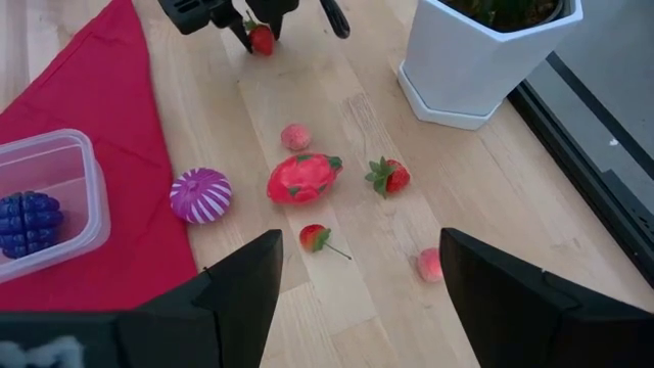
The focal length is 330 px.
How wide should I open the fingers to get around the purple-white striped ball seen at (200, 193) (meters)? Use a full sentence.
Measured across, the purple-white striped ball seen at (200, 193) comes to 0.05 meters.
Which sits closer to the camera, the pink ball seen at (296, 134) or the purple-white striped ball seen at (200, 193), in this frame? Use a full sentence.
Between the purple-white striped ball seen at (200, 193) and the pink ball seen at (296, 134), the nearer to the camera turns out to be the purple-white striped ball.
